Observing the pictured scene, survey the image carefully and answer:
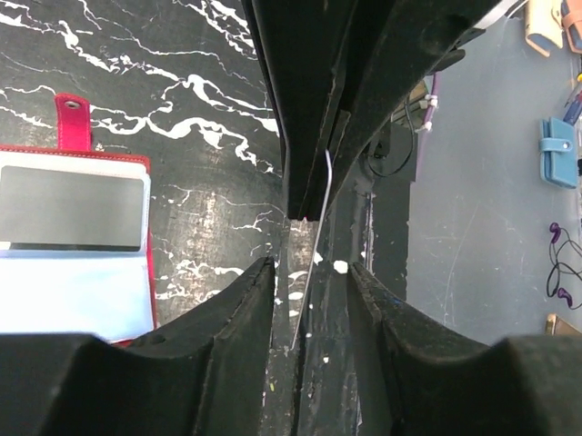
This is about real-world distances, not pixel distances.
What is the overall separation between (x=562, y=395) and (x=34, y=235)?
300mm

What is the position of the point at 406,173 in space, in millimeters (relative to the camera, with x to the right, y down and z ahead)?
(136, -52, 455)

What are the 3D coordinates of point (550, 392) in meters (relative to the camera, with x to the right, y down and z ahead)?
(0.021, 0.014, 0.030)

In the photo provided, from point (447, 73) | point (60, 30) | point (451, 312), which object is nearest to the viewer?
point (60, 30)

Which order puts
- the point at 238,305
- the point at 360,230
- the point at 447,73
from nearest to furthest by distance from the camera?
1. the point at 238,305
2. the point at 360,230
3. the point at 447,73

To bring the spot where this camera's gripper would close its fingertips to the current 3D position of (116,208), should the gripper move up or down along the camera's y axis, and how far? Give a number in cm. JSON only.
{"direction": "up", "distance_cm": 2.6}

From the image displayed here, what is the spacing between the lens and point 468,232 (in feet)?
1.603

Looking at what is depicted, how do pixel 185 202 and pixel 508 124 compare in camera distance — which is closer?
pixel 185 202

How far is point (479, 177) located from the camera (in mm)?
518

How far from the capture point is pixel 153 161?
32.8cm

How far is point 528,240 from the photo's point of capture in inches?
21.48

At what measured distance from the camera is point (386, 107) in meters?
0.089

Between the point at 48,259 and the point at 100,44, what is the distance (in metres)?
0.177

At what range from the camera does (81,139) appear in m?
0.302

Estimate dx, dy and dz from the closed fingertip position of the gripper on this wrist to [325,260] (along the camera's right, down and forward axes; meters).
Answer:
(0.028, 0.023, 0.241)

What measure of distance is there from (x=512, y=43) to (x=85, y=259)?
680mm

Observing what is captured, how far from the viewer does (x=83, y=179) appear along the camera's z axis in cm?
28.1

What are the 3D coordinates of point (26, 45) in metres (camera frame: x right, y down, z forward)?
(-0.195, -0.127, 0.301)

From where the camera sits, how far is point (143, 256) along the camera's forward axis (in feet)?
0.963

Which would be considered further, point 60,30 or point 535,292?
point 535,292

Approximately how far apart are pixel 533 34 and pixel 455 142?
0.299 meters

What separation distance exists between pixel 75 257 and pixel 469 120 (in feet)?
1.626

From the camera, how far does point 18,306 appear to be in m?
0.247

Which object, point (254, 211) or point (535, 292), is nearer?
point (254, 211)

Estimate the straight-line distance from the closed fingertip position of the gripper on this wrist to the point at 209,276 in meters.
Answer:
0.200

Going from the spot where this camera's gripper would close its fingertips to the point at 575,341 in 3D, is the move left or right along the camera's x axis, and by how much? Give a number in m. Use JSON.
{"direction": "right", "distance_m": 0.018}

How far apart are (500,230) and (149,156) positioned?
1.478 ft
